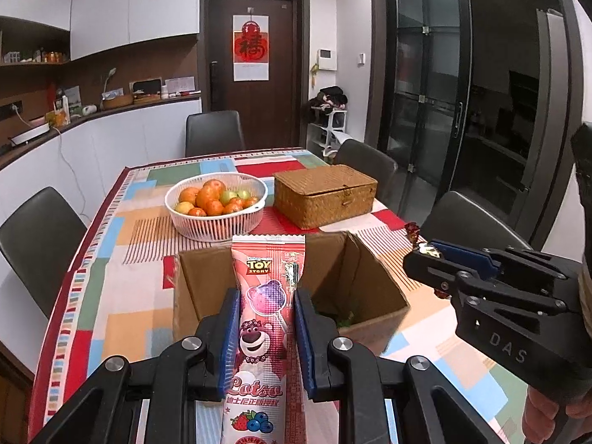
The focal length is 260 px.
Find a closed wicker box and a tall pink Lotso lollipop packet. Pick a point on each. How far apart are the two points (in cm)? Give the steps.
Closed wicker box: pixel (326, 195), depth ~ 58.9 cm
Tall pink Lotso lollipop packet: pixel (265, 348), depth ~ 10.3 cm
Offset in the image plane ~ 19.4 cm
Depth offset = 58.9 - 10.3 = 48.6 cm
Distance = sqrt(offset in the image plane**2 + depth offset**2) = sqrt(19.4**2 + 48.6**2) = 52.3 cm
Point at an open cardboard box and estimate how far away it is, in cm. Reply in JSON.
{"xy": [370, 281], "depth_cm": 30.5}
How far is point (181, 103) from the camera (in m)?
1.662
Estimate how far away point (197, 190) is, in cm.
66.8
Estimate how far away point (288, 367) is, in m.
0.097
